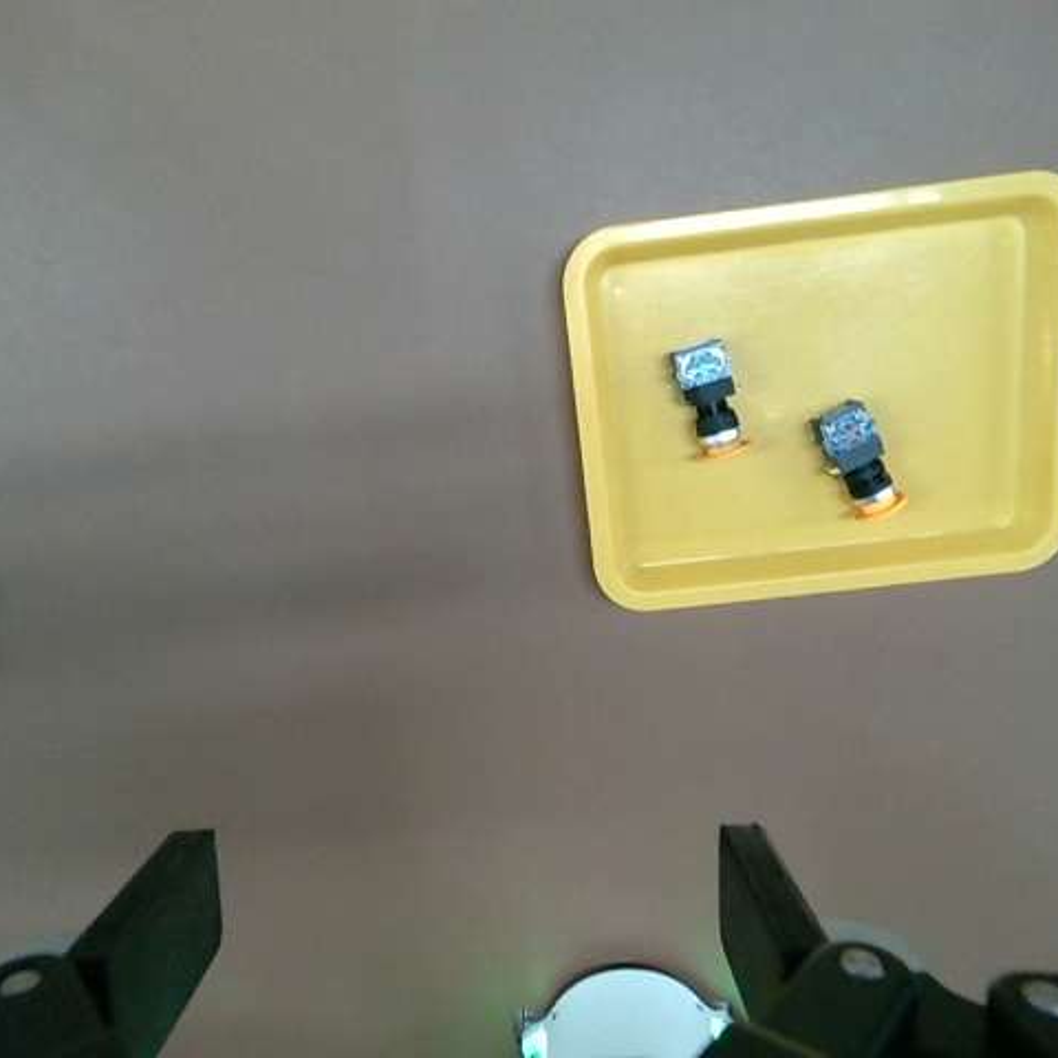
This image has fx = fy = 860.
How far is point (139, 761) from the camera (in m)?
0.695
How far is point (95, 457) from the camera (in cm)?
62.4
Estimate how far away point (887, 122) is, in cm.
54.3
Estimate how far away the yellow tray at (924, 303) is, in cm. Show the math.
True size ≈ 26.3 cm
Edges: (819, 202), (862, 587)
Size in pixels = √((862 - 819)² + (587 - 202)²) = 387 px
Depth = focal length · true size / size in pixels = 860 · 26.3 / 387 = 58.4 cm
